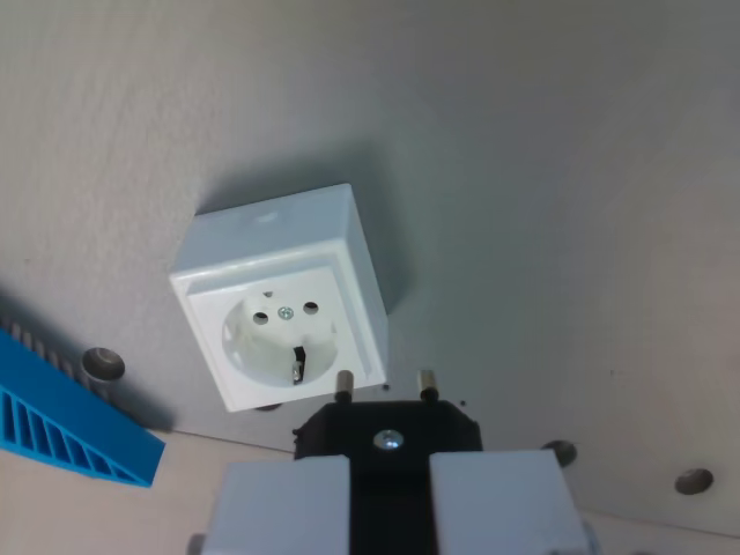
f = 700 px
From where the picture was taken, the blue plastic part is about 274 mm away.
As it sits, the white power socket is 50 mm tall.
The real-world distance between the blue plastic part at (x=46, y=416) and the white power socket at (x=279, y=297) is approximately 110 mm.
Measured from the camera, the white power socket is 244 mm away.
